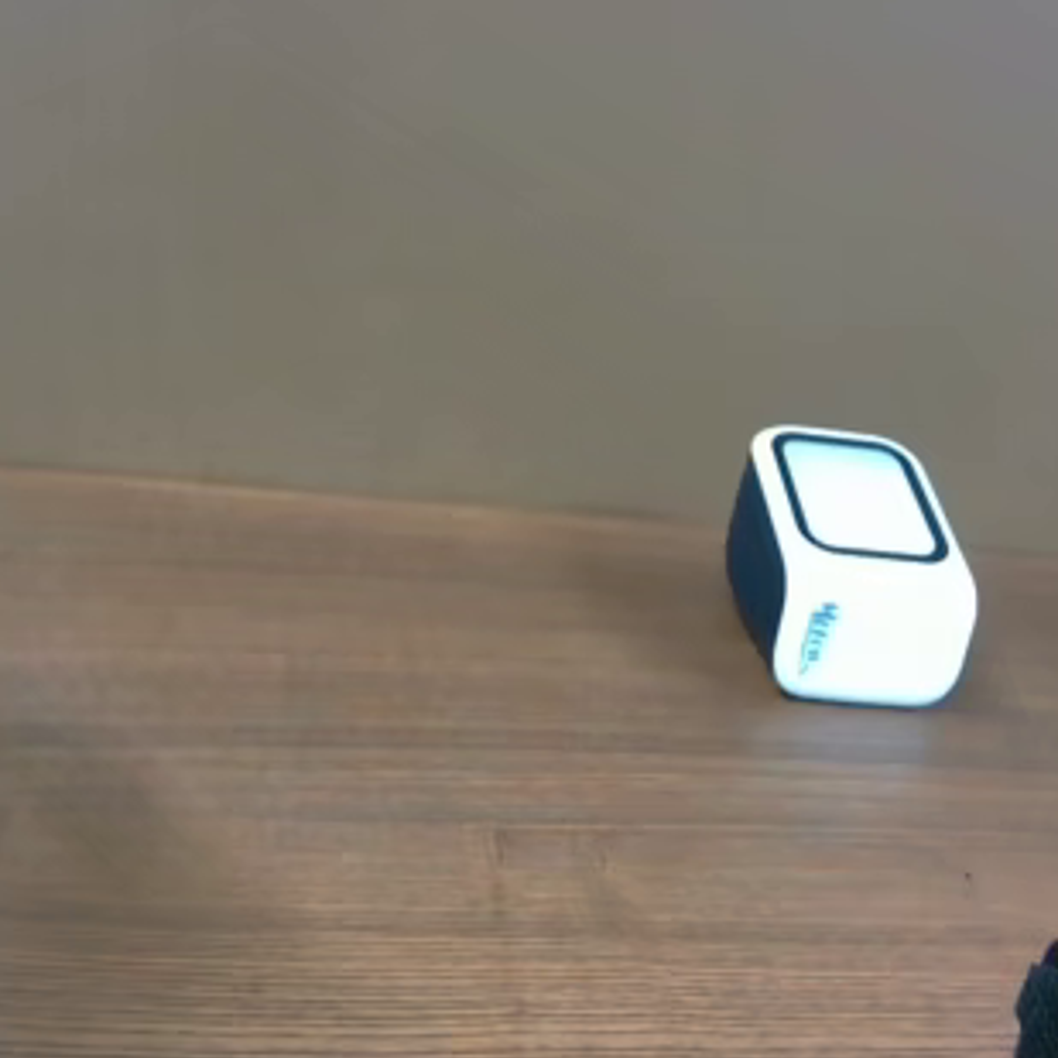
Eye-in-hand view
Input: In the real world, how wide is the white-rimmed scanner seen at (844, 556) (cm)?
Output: It's about 11.6 centimeters across.
